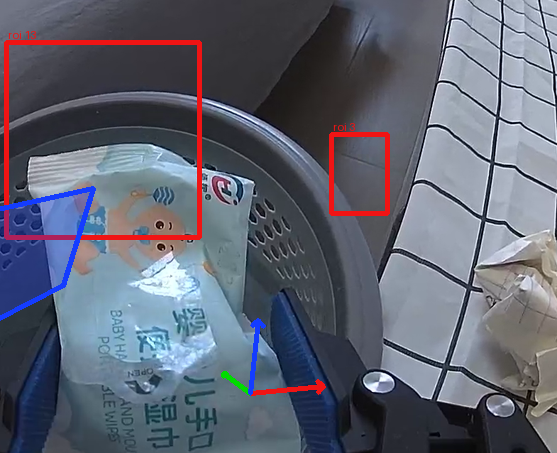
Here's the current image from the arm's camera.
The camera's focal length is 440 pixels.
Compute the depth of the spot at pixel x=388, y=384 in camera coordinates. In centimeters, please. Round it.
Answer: Looks like 8 centimeters.
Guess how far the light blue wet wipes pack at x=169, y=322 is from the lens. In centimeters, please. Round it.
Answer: Depth: 10 centimeters.
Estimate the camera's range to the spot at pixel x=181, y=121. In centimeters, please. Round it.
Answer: Maybe 23 centimeters.
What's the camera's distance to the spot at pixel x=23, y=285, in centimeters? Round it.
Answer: 28 centimeters or so.
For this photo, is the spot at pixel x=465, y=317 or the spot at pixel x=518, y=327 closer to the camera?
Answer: It looks like the spot at pixel x=518, y=327 is nearer.
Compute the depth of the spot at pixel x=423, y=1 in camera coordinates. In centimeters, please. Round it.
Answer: Depth: 120 centimeters.
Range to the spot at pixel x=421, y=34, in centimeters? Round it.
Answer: Maybe 110 centimeters.
